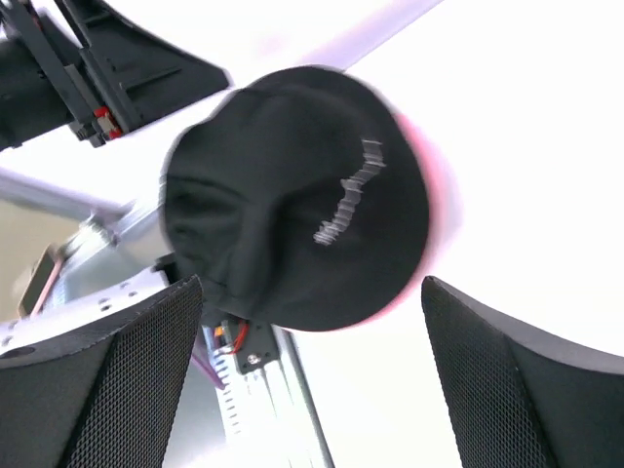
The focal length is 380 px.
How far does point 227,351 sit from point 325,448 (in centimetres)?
18.9

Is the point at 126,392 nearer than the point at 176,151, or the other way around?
the point at 126,392

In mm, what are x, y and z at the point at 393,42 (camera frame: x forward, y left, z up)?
(577, -120, 291)

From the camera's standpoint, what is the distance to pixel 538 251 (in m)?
0.413

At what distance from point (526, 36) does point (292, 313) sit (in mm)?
454

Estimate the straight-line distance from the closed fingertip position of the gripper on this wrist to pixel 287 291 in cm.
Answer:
19.7

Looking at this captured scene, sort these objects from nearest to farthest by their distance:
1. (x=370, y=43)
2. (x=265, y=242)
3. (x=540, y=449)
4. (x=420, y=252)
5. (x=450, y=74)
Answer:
(x=540, y=449) → (x=265, y=242) → (x=420, y=252) → (x=450, y=74) → (x=370, y=43)

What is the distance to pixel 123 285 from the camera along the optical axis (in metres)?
0.438

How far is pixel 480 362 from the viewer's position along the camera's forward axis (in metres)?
0.097

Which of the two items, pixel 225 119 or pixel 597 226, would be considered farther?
pixel 597 226

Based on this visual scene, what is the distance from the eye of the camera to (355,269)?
34.1 cm

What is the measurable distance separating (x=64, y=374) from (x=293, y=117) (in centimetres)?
26.4

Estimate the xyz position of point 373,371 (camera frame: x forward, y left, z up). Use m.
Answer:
(0.461, -0.072, -0.165)

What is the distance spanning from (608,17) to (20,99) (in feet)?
1.922

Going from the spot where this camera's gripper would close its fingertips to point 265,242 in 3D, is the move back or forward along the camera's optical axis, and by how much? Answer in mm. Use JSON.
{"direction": "forward", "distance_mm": 162}

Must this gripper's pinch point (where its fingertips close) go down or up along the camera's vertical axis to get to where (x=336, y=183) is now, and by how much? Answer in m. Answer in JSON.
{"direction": "up", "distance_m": 0.058}

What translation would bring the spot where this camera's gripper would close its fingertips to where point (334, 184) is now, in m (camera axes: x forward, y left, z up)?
(0.159, -0.018, 0.057)

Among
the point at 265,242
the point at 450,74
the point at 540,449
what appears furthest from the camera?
the point at 450,74

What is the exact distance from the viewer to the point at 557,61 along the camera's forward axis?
1.497 ft

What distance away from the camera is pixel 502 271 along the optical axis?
0.425 metres

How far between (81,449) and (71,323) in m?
0.380

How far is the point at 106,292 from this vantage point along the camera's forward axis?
0.429 m

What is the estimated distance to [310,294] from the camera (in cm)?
34.5

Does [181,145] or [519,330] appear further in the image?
[181,145]

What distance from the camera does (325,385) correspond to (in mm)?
485

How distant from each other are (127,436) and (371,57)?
60.8cm

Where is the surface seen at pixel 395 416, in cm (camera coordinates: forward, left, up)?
(43.6, -9.3, -20.8)
